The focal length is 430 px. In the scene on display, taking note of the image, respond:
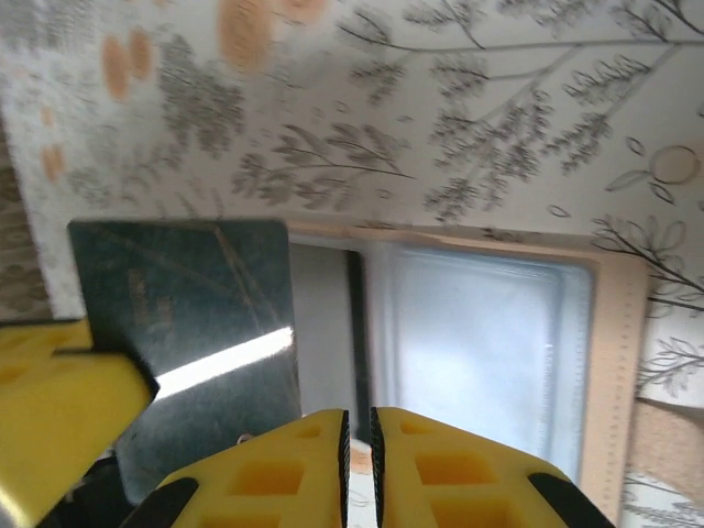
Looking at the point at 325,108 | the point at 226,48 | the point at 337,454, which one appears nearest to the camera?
the point at 337,454

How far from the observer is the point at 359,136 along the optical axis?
15.9 cm

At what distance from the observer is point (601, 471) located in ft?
0.414

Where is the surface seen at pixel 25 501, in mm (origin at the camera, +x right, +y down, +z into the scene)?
(-73, 53, 95)

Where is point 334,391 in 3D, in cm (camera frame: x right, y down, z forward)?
(-0.9, 5.6, 19.0)

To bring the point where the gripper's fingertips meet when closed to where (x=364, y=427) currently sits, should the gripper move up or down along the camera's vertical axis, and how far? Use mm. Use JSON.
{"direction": "down", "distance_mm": 34}

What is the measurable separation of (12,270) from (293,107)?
601mm

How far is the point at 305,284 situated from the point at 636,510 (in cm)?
13.6

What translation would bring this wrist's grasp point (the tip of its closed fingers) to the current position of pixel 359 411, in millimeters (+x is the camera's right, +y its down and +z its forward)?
(0, 27, 88)

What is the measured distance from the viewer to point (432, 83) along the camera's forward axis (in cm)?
13.5

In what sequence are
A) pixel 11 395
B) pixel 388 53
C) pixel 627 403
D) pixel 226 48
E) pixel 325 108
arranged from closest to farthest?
pixel 11 395 → pixel 627 403 → pixel 388 53 → pixel 325 108 → pixel 226 48

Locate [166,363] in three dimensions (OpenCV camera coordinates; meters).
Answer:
(-0.050, 0.026, 0.113)

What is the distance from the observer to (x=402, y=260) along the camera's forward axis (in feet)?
0.520

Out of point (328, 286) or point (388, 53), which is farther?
point (328, 286)

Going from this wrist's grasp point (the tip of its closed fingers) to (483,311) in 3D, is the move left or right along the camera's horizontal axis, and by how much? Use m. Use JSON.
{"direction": "right", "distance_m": 0.039}

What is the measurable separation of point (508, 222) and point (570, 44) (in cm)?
4.9

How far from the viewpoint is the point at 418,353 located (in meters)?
0.154

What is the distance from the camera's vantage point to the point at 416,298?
0.149 meters

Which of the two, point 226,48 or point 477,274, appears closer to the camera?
point 477,274

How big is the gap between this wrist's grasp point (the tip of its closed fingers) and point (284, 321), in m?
0.032

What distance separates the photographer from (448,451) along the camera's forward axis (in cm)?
7.0

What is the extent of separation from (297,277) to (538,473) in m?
0.138

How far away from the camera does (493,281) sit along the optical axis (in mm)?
136

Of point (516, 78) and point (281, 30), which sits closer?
point (516, 78)

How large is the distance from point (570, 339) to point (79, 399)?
12.9cm

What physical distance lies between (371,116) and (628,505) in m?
0.147

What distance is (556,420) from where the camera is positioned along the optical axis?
0.127m
